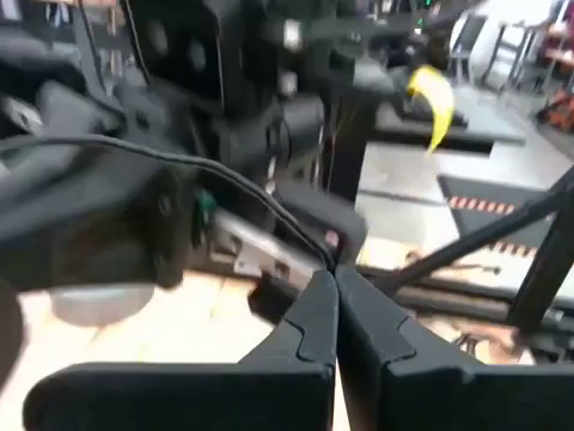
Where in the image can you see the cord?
(318, 247)

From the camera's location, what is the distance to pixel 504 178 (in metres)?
3.059

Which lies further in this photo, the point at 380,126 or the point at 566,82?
the point at 566,82

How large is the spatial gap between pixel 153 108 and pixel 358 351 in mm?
122

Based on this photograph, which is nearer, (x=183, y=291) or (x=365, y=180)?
(x=183, y=291)

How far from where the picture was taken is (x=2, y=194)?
120mm

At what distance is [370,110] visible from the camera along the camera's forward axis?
871 millimetres

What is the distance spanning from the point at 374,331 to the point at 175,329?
497 mm

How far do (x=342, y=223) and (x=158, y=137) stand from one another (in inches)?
3.01

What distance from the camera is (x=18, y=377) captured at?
17.28 inches

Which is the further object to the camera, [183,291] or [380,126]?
[380,126]

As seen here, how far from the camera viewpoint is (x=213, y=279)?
1.999 feet

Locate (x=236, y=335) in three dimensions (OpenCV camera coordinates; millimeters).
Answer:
(-68, 161, 519)

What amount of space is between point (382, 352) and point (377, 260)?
2.105 feet

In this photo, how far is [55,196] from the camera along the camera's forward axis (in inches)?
4.88

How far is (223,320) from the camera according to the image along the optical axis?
1.773 ft

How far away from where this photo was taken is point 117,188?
0.425 ft

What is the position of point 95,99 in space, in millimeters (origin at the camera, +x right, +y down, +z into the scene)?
(-76, -46, 155)
